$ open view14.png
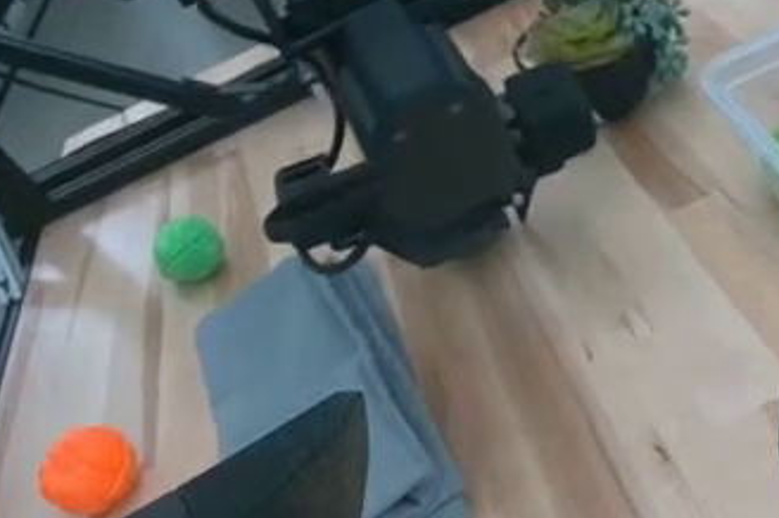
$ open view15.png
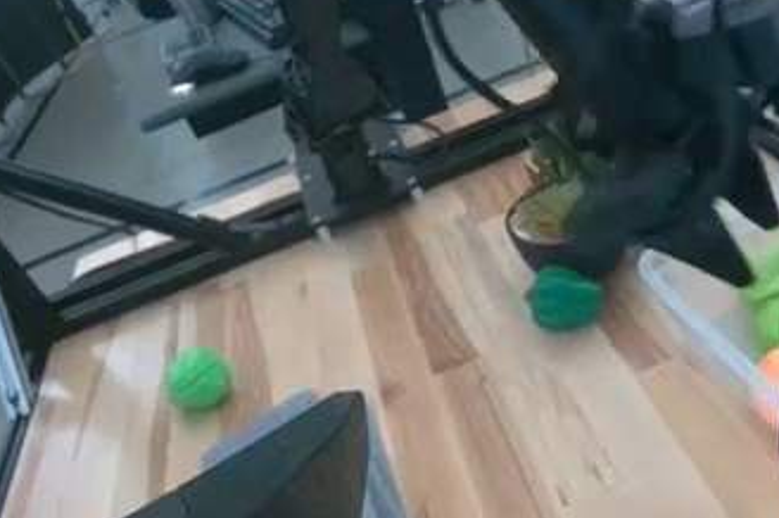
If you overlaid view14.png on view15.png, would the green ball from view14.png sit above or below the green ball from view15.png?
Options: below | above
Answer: above
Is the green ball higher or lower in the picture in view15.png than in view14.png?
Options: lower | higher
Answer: lower
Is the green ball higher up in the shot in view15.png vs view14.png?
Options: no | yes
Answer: no
